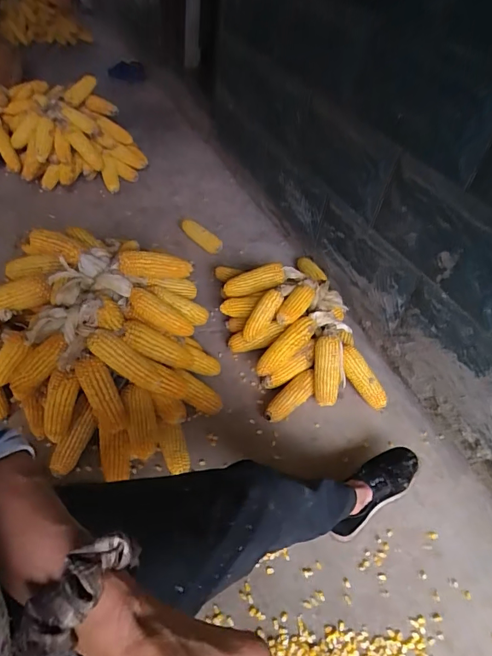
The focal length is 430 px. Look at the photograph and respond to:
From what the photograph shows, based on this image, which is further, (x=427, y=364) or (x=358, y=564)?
(x=427, y=364)

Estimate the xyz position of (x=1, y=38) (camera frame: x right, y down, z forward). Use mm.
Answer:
(-995, -1176, 1745)

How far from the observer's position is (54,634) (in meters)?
0.23

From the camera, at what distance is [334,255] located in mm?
1286

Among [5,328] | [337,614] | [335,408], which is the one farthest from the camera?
[335,408]

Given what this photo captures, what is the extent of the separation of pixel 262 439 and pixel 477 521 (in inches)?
18.82

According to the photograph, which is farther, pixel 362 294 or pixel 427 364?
pixel 362 294

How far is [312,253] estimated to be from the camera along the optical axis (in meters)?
1.40

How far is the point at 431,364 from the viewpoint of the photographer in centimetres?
99.1

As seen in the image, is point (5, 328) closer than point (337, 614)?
No

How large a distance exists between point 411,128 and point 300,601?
1.06 metres

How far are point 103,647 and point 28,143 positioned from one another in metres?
1.72

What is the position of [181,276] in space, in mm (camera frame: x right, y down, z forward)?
(-144, -117, 967)

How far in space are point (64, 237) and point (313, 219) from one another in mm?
792

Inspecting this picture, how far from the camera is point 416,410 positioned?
1107mm

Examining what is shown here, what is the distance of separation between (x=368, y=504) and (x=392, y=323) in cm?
46.4

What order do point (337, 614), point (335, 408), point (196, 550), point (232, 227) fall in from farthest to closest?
point (232, 227)
point (335, 408)
point (337, 614)
point (196, 550)

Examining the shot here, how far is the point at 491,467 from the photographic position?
908 mm

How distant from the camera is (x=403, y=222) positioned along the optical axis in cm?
98.6

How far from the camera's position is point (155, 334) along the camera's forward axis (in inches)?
34.15

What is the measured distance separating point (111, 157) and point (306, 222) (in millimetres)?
836

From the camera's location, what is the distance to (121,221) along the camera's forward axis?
154.7 cm

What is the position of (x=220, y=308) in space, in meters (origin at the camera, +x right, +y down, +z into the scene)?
(-0.070, -0.054, 1.193)
